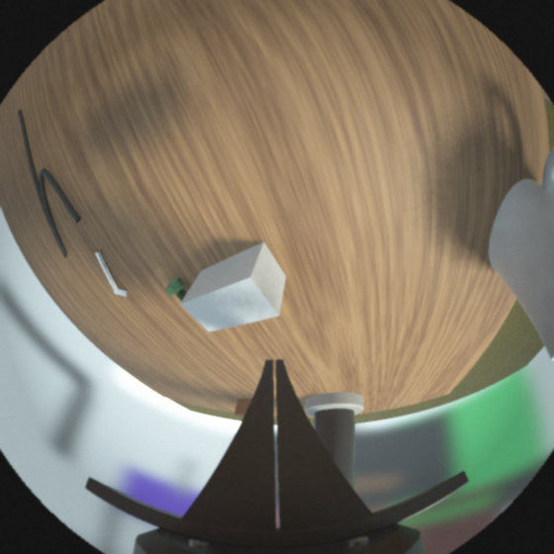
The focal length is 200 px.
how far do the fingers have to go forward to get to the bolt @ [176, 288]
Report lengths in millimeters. Roughly 46 mm
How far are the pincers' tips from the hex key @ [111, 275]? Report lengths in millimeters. Roughly 171 mm
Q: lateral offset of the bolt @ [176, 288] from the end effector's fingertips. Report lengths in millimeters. 68 mm left
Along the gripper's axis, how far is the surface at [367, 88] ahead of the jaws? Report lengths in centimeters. Roughly 0.6 cm
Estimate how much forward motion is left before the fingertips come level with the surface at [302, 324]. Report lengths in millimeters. Roughly 52 mm
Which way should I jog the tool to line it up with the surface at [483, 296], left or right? Right
